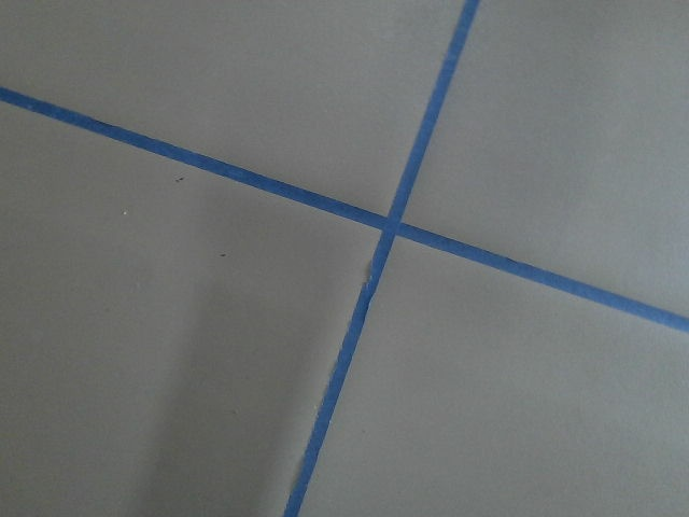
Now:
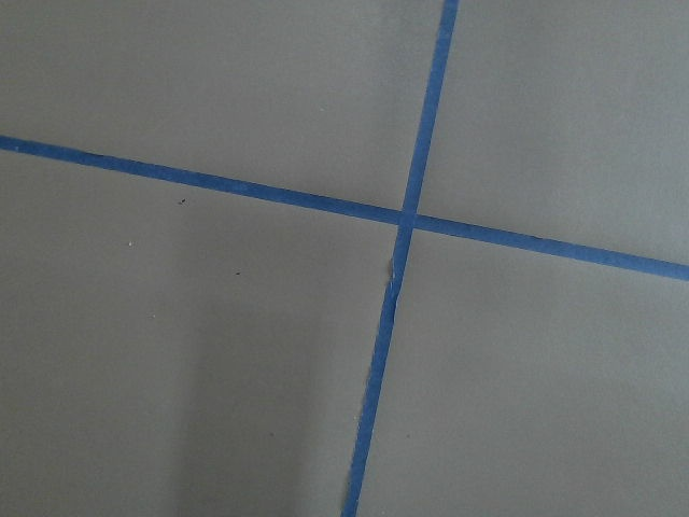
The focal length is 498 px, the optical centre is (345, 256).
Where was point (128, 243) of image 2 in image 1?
[124, 212]
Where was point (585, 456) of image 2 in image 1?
[528, 473]
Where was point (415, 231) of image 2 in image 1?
[397, 237]
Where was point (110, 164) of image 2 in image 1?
[117, 134]
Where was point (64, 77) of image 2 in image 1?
[84, 45]
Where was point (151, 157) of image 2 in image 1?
[157, 133]
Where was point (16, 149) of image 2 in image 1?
[30, 107]
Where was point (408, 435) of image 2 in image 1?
[364, 430]
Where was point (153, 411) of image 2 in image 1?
[125, 375]
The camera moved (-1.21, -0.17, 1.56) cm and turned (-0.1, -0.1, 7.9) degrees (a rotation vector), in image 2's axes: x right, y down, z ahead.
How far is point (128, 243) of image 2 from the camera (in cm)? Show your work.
Same point in image 1: (124, 212)
Lens distortion: small
With the camera's turn undone = (124, 212) rotated by (0.1, 0.1, -7.9) degrees = (121, 242)
Shift in x = 121 − 128 = -7 px, too small to triangulate
Depth by eye ≈ 35.5 cm
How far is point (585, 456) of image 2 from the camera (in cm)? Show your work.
Same point in image 1: (528, 473)
Lens distortion: small
With the camera's turn undone = (528, 473) rotated by (0.1, 0.1, -7.9) degrees = (557, 445)
Shift in x = 557 − 585 = -28 px
Pixels from centre = 557 − 345 = 212 px
Depth = (focal length × move right − pixels from centre × move ahead) / shift = (498 × (-1.21) − 212 × 1.56) / (-28) = (-602.58 − 330.72) / (-28) = -933.3 / (-28) = 33.3 cm
